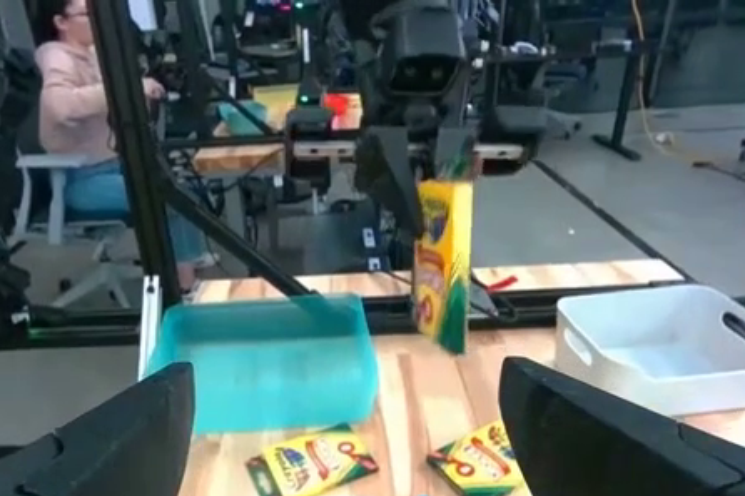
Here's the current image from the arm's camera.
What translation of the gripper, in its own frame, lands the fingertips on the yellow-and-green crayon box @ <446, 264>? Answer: 0.074 meters right; 0.044 meters down; 0.223 meters forward.
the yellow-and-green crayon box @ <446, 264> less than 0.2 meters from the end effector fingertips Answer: No.
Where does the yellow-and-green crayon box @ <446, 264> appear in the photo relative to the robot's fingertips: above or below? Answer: Above.
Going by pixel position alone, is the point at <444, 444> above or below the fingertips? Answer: Below.
